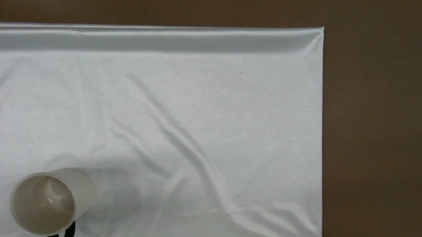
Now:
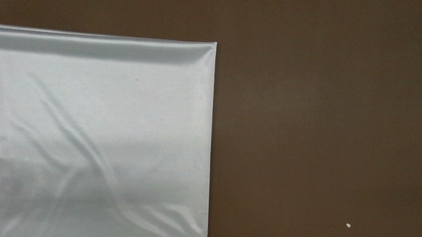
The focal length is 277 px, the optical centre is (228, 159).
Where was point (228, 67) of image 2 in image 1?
[335, 52]
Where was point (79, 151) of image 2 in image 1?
[183, 154]
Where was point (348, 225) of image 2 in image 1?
out of view
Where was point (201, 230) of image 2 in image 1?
[316, 228]
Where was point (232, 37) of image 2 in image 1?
[338, 20]
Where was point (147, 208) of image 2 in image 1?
[258, 209]
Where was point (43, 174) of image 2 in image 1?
[145, 182]
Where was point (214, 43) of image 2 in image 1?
[322, 28]
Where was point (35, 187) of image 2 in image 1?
[138, 197]
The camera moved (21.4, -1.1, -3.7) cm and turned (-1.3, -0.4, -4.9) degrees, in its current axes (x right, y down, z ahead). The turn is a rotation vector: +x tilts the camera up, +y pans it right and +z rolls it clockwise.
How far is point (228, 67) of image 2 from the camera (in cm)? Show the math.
In image 1: (335, 52)
Lens distortion: small
With the camera's turn undone = (335, 52) rotated by (1.3, 0.4, 4.9) degrees = (347, 54)
Shift in x = 347 − 228 = 119 px
Pixels from centre = 347 − 228 = 119 px
Depth = (focal length × move right − pixels from centre × move ahead) ÷ shift = (277 × 21.4 − 119 × (-3.7)) ÷ 119 = (5927.8 − (-440.3)) ÷ 119 = 6368.1 ÷ 119 = 53.5 cm
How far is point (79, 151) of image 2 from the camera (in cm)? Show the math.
In image 1: (183, 154)
Lens distortion: small
With the camera's turn undone = (183, 154) rotated by (1.3, 0.4, 4.9) degrees = (186, 144)
Shift in x = 186 − 79 = 107 px
Pixels from centre = 186 − 228 = -42 px
Depth = (focal length × move right − pixels from centre × move ahead) ÷ shift = (277 × 21.4 − (-42) × (-3.7)) ÷ 107 = (5927.8 − 155.4) ÷ 107 = 5772.4 ÷ 107 = 53.9 cm
